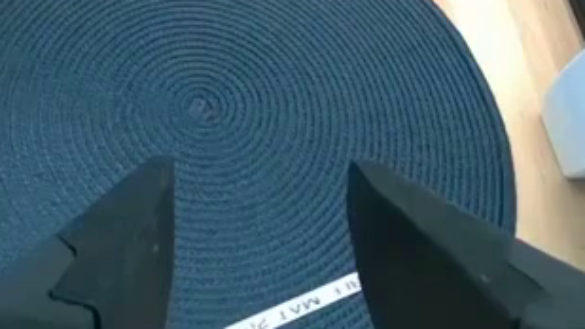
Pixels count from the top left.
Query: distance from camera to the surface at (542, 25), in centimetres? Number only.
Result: 46.5
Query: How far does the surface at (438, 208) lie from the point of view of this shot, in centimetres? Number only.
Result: 8.8
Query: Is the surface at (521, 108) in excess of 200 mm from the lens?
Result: yes
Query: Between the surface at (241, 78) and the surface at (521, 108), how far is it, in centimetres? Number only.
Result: 19.0
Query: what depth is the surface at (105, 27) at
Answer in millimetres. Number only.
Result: 364
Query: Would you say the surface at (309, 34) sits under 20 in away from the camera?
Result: yes
